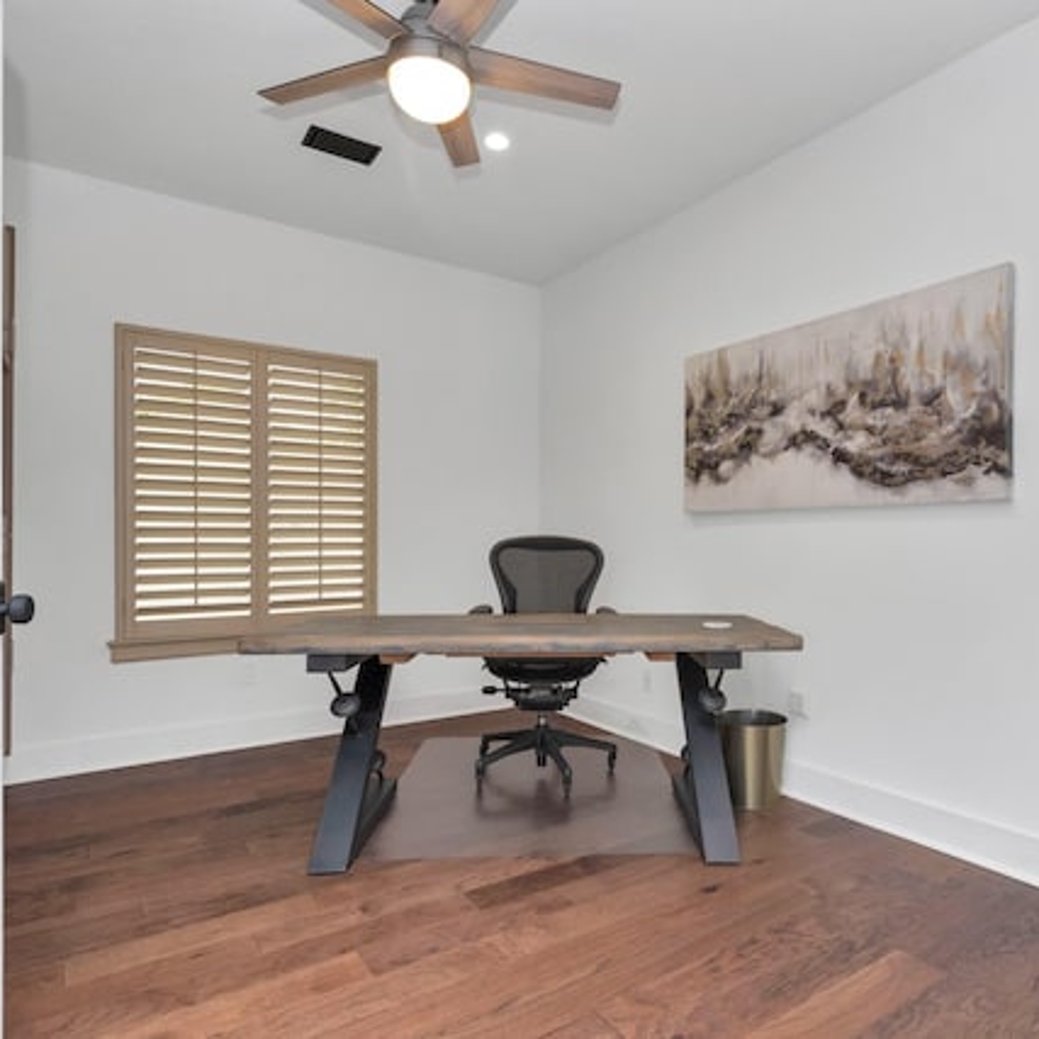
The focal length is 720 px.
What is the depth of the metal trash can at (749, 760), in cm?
283.0
